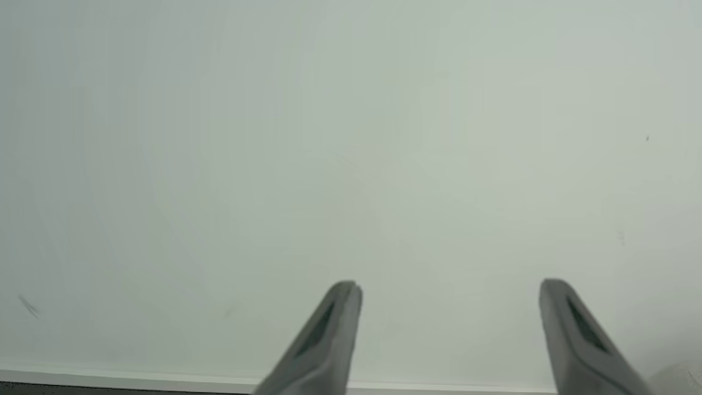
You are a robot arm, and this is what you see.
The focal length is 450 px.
Q: distance from the surface at (188, 373) to the surface at (321, 263)?
A: 29.5 cm.
Q: How far is it from the surface at (612, 286) over to the surface at (188, 200)?
A: 72.4 cm.
Q: Estimate the camera's range to the surface at (55, 164).
A: 64.8 cm.
Q: what depth is the surface at (188, 200) at
A: 66.8 cm.
Q: What's the camera depth reading for the surface at (610, 174)?
A: 67.2 cm.
